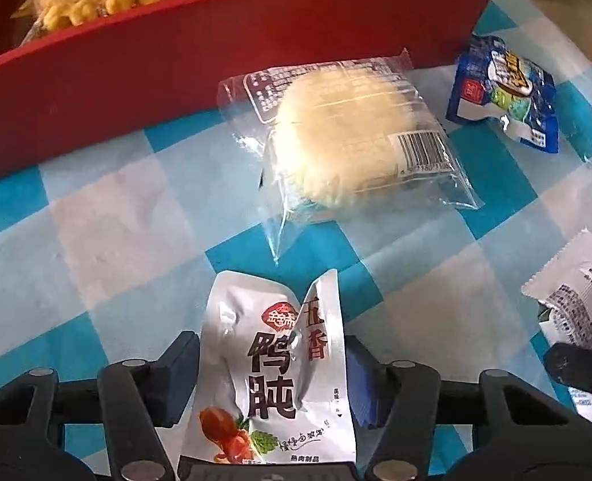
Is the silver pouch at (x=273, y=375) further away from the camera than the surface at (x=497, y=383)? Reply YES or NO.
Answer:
YES
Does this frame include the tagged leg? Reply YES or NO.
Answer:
NO
